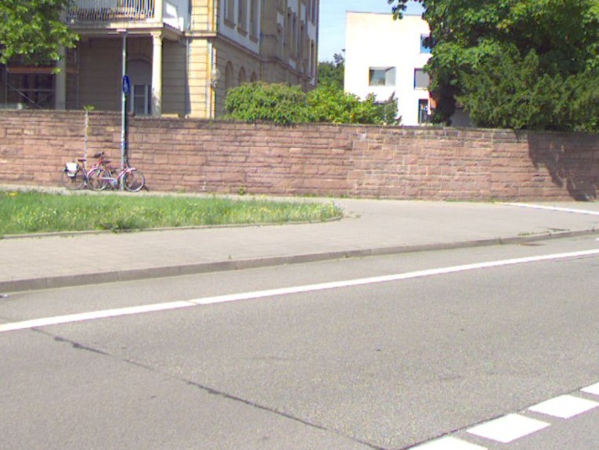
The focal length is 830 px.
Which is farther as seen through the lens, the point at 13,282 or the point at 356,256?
the point at 356,256

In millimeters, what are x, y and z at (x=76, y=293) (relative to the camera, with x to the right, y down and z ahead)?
(-2475, 731, 9115)

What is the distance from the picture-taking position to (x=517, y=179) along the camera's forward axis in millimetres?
28464

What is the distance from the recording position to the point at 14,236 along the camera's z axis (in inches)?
481

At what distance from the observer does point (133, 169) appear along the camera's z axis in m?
24.3

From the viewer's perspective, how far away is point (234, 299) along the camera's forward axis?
900 cm

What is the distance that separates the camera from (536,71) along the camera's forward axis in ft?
90.2

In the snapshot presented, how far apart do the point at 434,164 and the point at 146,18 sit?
54.5ft

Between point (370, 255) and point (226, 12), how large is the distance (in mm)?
29197

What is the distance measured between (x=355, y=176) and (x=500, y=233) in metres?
9.28

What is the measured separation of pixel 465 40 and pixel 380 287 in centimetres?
2587

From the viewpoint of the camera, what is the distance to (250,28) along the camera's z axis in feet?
146

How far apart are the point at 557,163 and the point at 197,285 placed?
21955mm

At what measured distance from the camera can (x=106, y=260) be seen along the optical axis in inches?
423

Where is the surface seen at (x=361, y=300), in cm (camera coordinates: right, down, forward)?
(64, 77, 926)

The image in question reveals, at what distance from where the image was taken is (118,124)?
24.6 meters

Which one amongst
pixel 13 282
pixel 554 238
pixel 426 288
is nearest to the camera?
pixel 13 282

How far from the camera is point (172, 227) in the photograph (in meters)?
14.5

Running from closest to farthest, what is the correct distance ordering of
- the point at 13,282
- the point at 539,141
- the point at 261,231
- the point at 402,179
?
the point at 13,282
the point at 261,231
the point at 402,179
the point at 539,141

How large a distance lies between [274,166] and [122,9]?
13.8 m

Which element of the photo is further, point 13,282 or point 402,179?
point 402,179

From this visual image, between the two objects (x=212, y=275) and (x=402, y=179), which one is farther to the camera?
(x=402, y=179)

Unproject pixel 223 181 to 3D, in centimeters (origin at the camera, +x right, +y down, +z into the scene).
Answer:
(-231, -127, 2517)
